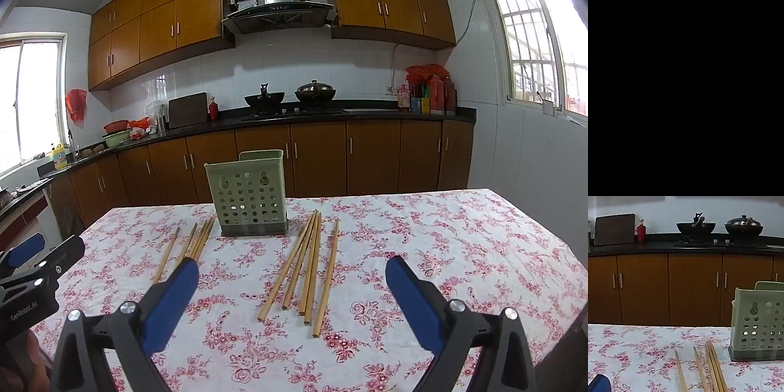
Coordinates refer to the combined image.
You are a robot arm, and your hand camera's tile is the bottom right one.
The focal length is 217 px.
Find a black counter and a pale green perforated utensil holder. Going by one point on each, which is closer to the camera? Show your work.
Black counter: pixel (701, 246), depth ≈ 150.1 cm
Pale green perforated utensil holder: pixel (766, 322), depth ≈ 37.7 cm
Depths: 37.7 < 150.1
Answer: pale green perforated utensil holder
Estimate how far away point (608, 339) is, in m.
0.465
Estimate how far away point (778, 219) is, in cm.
188.5
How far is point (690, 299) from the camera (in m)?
1.567
